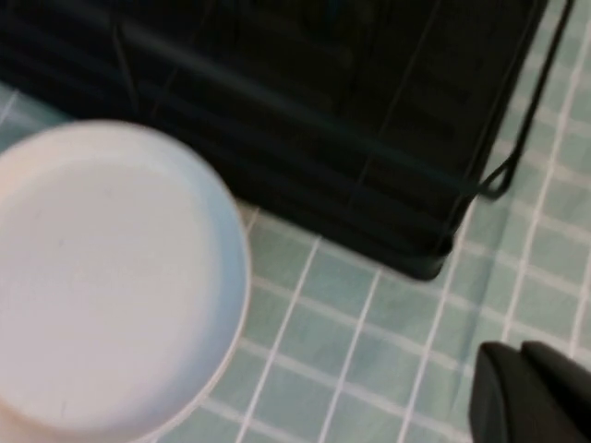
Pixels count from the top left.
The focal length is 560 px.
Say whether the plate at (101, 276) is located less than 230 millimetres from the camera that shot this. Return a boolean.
false
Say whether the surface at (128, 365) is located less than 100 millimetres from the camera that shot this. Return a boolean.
false
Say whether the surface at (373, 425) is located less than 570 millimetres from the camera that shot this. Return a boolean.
true
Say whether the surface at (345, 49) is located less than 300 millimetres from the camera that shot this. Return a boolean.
false
